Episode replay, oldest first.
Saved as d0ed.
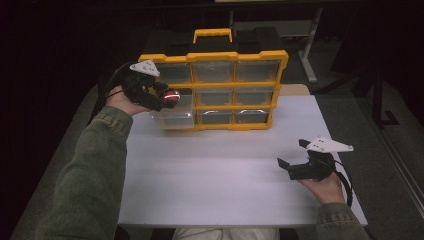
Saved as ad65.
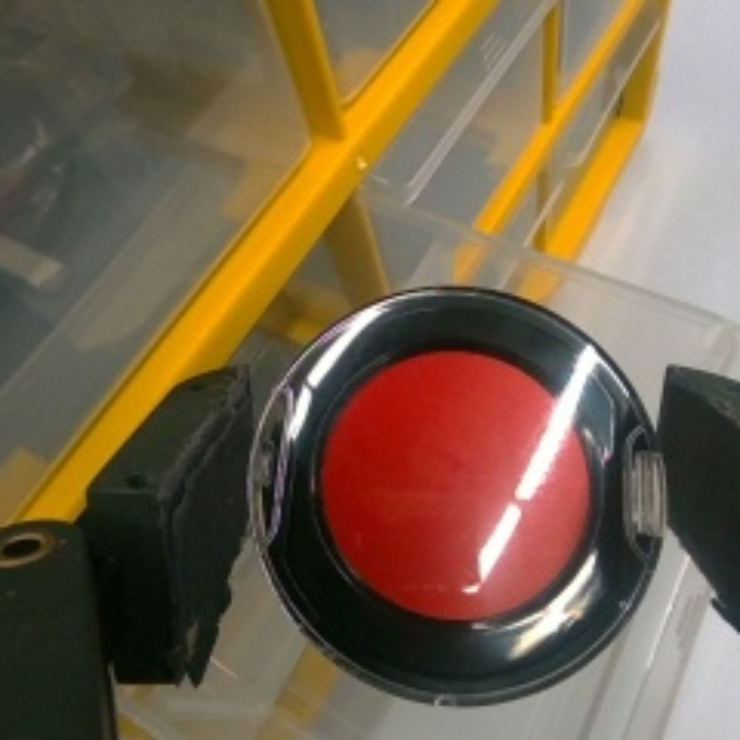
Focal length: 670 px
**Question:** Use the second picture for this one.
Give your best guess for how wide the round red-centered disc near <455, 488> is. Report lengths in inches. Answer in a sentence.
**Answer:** It's about 1.3 in across.

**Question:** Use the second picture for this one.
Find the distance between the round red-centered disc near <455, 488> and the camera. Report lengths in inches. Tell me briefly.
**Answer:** 3.2 in, roughly.

